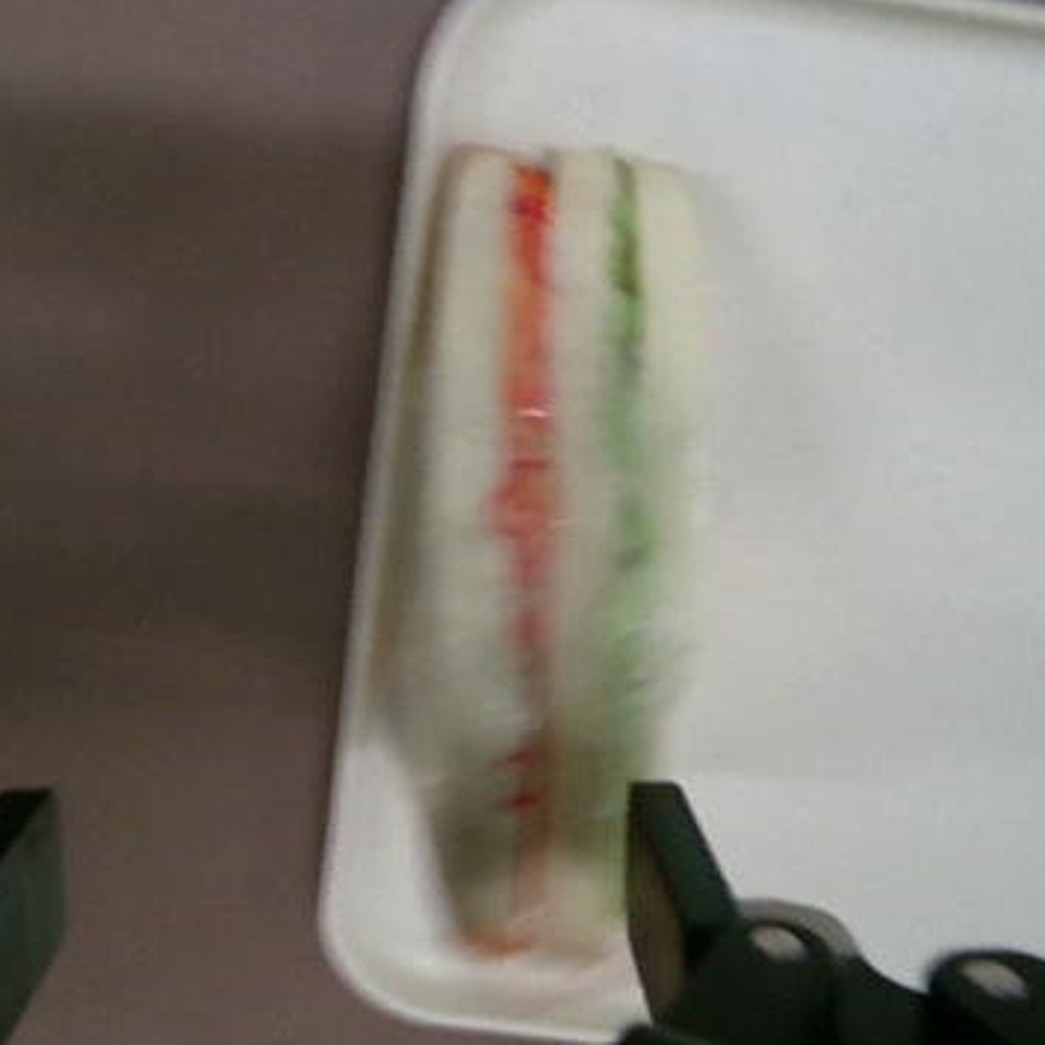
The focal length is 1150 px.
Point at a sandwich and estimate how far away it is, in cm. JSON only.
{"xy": [541, 571], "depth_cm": 17.6}
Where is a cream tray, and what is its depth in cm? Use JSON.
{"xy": [1016, 450], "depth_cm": 26.2}
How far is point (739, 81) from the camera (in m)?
0.24
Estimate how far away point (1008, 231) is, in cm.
24.7
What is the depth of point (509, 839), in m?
0.18
